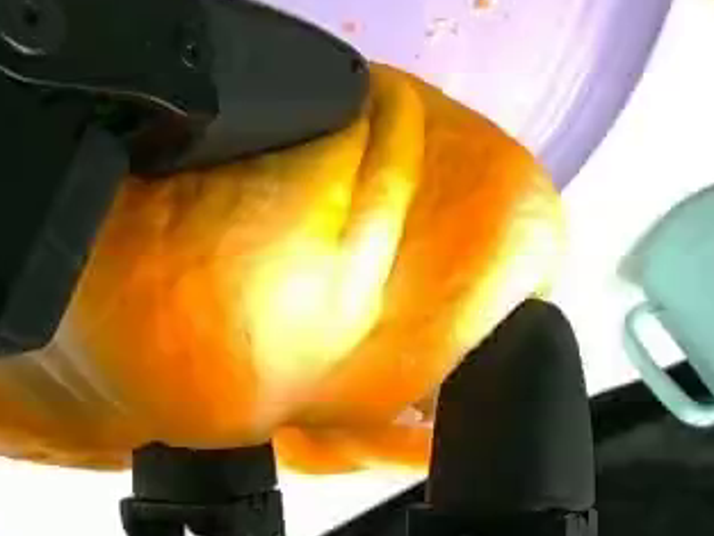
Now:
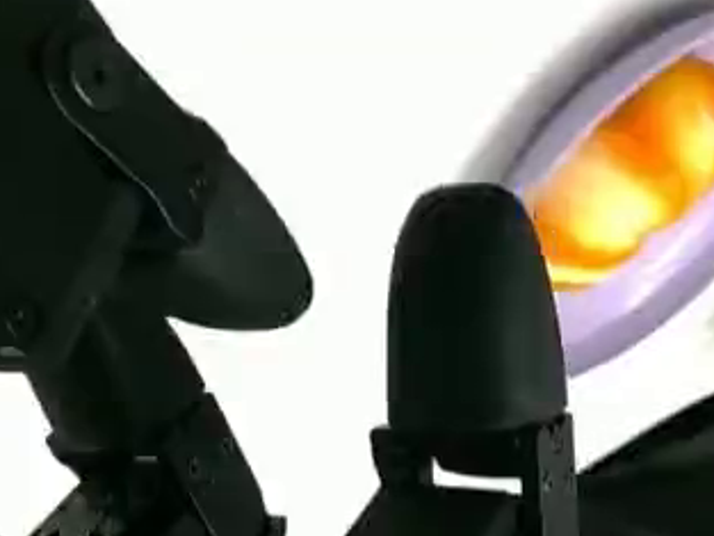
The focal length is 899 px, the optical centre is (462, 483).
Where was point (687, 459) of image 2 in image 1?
[612, 463]
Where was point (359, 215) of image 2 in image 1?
out of view
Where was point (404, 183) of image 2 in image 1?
out of view
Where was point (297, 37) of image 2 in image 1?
out of view
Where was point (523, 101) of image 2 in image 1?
out of view
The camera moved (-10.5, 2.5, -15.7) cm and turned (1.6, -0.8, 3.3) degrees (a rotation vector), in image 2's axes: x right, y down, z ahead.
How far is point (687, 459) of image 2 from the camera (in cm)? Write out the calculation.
Match in image 1: (612, 463)
Lens distortion: small
Without the rotation = (612, 463) rotated by (-1.6, 0.8, -3.3) degrees = (624, 479)
Parallax in x = 624 - 687 = -63 px
Pixels from centre = 624 - 462 = 162 px
Depth = (focal length * move right - pixels from centre * move ahead) / parallax = (899 * (-10.5) - 162 * (-15.7)) / (-63) = (-9439.5 - (-2543.4)) / (-63) = -6896.1 / (-63) = 109.5 cm
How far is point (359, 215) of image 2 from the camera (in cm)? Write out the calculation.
Match in image 1: out of view, so can't triangulate
Estimated depth: about 30.9 cm
